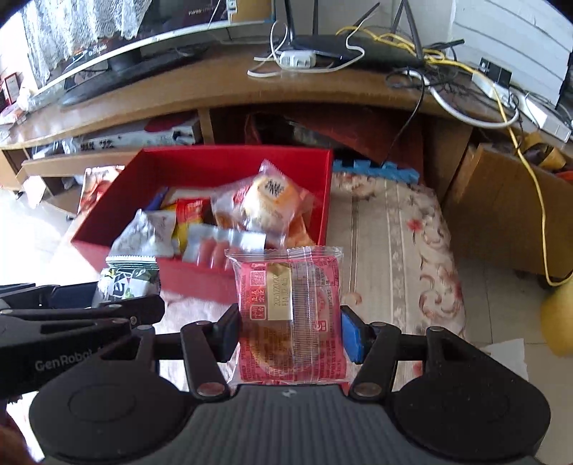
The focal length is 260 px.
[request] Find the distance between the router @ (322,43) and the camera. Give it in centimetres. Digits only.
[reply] 37.3
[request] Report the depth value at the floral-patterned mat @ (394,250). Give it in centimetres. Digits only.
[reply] 29.2
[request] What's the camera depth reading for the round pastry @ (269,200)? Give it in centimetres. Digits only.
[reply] 25.9
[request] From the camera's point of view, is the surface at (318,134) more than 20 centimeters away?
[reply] yes
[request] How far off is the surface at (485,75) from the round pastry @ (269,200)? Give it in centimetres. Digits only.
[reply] 54.5
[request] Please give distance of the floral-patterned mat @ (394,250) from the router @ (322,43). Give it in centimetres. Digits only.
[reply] 38.6
